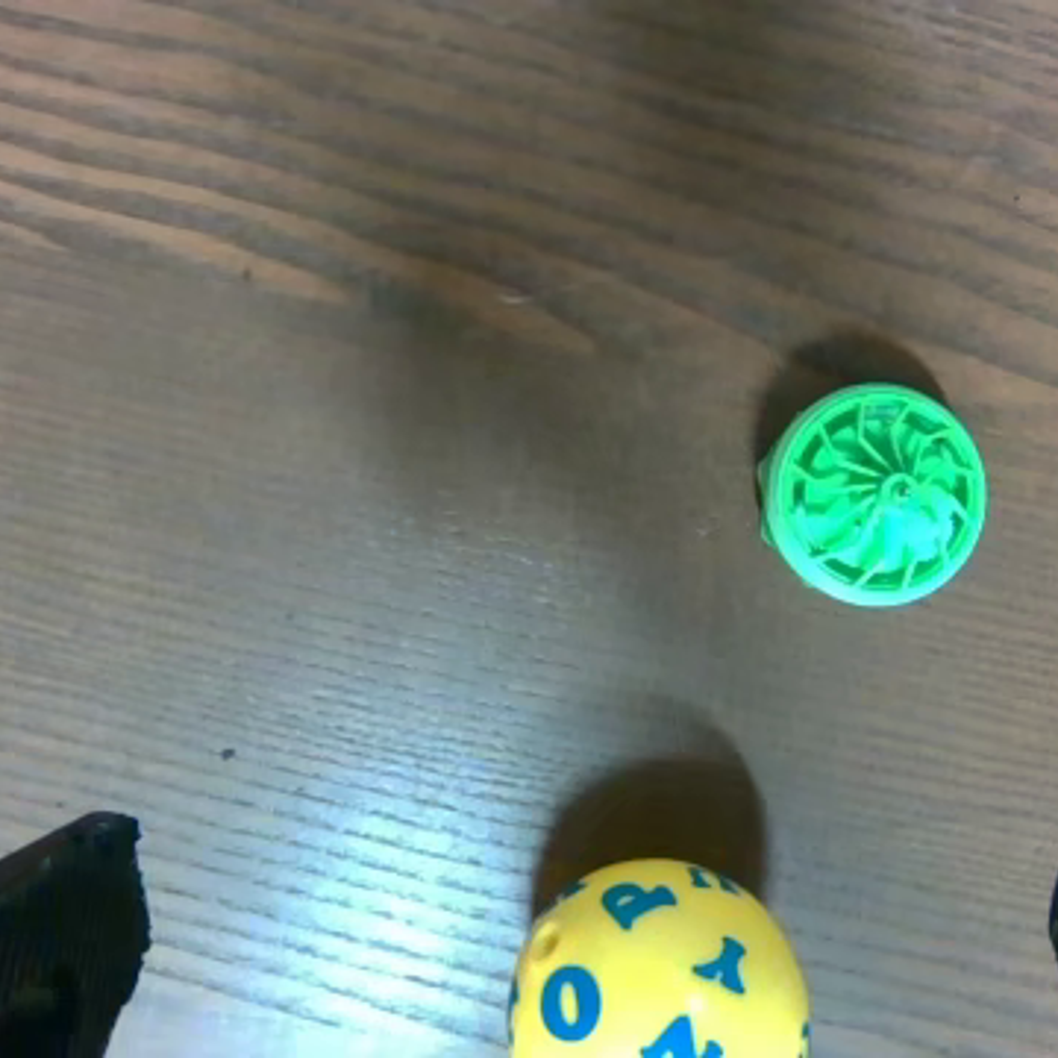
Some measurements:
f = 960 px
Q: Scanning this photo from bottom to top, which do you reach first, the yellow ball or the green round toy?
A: The yellow ball.
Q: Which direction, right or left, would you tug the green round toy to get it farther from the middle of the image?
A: Right.
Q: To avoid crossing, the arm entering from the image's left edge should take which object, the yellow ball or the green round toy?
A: The yellow ball.
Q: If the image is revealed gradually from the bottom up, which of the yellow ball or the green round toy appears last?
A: The green round toy.
